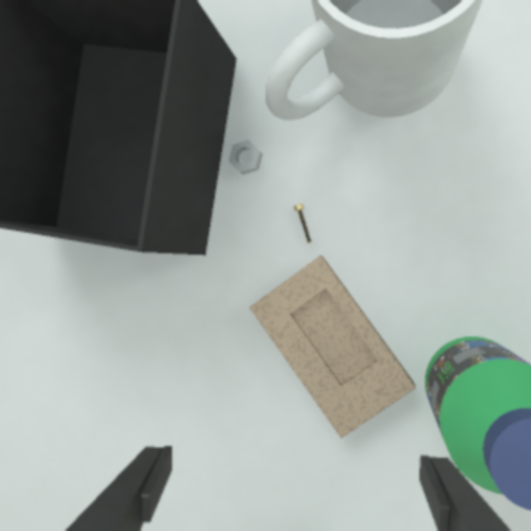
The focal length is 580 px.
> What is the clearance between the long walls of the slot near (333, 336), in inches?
0.9
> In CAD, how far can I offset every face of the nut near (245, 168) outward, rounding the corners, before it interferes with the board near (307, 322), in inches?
2.4
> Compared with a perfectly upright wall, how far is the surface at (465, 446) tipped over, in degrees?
26
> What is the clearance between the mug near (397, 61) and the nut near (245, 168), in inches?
1.4
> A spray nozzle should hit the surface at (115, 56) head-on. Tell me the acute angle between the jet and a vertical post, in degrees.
1
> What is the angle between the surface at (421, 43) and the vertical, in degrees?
0
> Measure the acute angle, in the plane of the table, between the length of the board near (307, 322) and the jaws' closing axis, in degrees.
53
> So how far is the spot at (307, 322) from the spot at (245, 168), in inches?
3.6
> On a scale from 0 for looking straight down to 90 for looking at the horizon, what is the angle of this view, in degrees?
11
